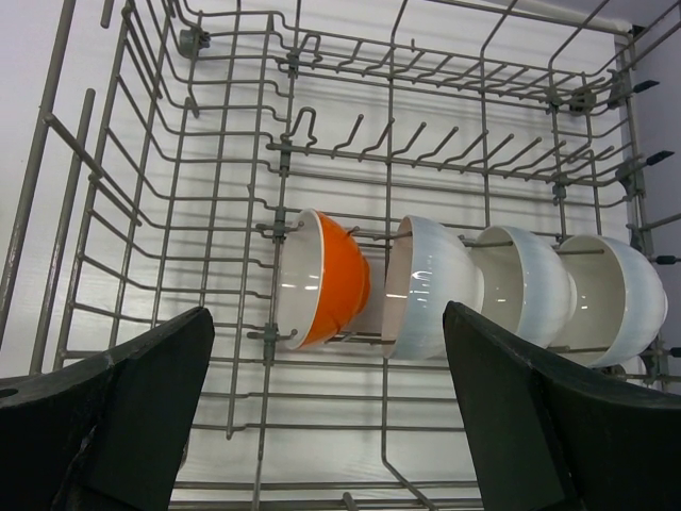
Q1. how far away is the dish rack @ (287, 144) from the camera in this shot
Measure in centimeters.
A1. It's about 41.8 centimeters away.

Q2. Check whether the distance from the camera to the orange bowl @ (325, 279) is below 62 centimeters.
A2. yes

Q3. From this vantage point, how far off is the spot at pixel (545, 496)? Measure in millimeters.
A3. Roughly 77 millimeters from the viewpoint.

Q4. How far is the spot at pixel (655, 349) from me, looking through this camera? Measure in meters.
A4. 0.357 meters or so.

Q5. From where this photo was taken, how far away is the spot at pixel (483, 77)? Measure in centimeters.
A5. About 48.9 centimeters from the camera.

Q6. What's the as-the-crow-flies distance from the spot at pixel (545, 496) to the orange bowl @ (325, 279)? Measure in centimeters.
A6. Just about 23.0 centimeters.

